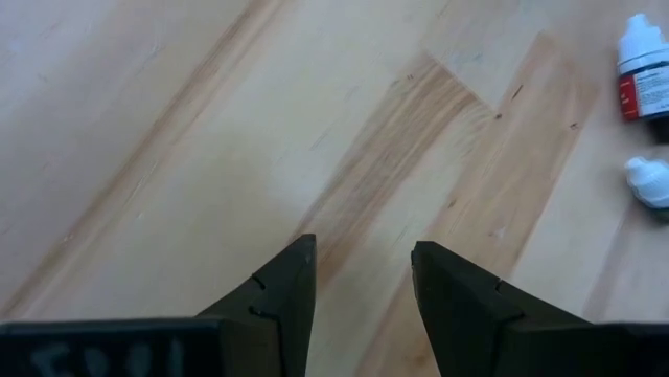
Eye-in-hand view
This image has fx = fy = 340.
the small bottle at 642,46 horizontal side vs hand ... right
fingers to the small bottle at 642,46 forward along the tool axis ... 0.07 m
